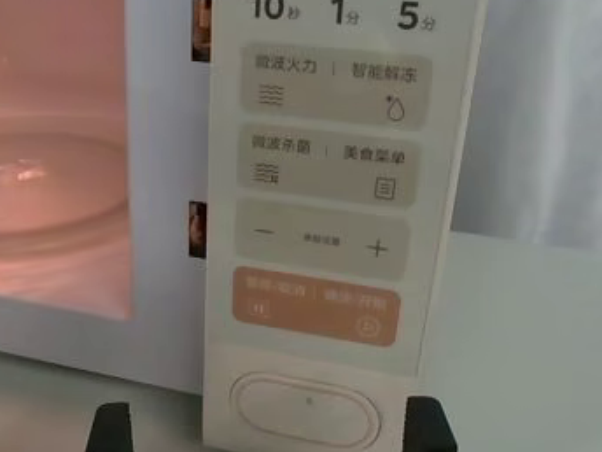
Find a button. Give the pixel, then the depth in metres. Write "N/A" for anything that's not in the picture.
(x=303, y=410), 0.267 meters
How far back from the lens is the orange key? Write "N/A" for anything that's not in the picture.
Depth: 0.247 meters.
